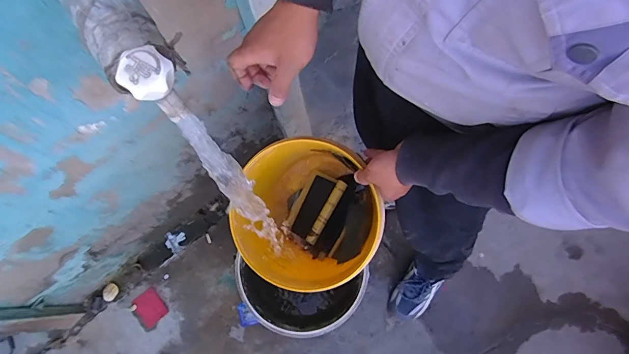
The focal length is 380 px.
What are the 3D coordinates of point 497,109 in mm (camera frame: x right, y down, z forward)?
(178, -66, 371)

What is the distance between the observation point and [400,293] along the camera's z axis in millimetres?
1150

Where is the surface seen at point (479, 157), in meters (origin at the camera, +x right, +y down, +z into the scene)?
(0.177, -0.020, 0.410)

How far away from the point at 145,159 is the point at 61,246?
306 mm

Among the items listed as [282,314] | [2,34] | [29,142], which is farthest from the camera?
[282,314]

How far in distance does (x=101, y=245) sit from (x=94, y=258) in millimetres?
59

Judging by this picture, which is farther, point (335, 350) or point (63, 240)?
point (335, 350)

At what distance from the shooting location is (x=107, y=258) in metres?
1.078

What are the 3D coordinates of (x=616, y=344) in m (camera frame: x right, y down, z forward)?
(0.902, 0.499, 1.144)

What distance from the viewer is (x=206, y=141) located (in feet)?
1.402

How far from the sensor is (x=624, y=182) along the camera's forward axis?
280 mm

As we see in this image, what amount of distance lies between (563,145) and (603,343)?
115.4 centimetres

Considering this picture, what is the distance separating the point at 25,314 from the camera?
0.983 metres

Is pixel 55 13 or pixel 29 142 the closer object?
pixel 55 13

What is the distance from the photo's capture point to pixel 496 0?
238 mm

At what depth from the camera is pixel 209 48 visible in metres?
0.712

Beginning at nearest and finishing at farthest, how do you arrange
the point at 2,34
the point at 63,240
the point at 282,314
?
1. the point at 2,34
2. the point at 63,240
3. the point at 282,314

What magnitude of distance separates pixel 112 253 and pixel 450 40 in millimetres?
1070

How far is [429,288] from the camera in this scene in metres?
1.150

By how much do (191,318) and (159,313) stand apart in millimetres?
103

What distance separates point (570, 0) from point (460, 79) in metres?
0.160

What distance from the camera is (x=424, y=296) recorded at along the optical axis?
3.778 ft

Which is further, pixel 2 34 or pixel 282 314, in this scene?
pixel 282 314
